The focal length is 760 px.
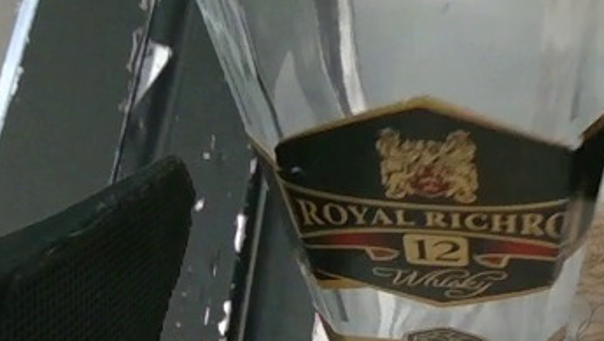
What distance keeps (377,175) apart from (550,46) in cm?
3.6

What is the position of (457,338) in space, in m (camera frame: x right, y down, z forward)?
(0.035, 0.037, 0.170)

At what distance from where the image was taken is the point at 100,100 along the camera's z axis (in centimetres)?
35.3

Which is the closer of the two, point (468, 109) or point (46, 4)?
point (468, 109)

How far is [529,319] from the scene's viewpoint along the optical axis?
0.160 metres

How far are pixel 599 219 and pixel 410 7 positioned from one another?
224mm

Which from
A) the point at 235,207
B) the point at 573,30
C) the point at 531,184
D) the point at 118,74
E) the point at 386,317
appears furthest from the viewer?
the point at 118,74

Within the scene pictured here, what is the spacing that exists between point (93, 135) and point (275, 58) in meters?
0.255

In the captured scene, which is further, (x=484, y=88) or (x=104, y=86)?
(x=104, y=86)

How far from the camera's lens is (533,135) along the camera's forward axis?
111 mm

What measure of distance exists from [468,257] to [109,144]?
23.7cm

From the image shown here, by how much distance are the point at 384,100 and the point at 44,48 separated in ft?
0.959

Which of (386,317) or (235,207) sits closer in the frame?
(386,317)

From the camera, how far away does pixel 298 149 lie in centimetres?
12.2

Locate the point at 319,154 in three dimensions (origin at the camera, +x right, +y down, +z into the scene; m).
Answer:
(0.003, -0.003, 0.121)

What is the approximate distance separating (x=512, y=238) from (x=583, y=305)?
0.571 ft

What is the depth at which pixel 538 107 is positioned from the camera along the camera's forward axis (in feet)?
0.354

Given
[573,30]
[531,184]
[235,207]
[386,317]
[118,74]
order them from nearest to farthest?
[573,30] < [531,184] < [386,317] < [235,207] < [118,74]

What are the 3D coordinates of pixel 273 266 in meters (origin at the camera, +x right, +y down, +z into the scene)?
(-0.010, 0.039, 0.322)

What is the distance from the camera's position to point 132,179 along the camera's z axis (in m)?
0.135

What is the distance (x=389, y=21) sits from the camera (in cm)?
10.1

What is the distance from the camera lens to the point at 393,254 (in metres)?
0.142

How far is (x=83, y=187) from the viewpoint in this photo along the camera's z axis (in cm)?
34.4
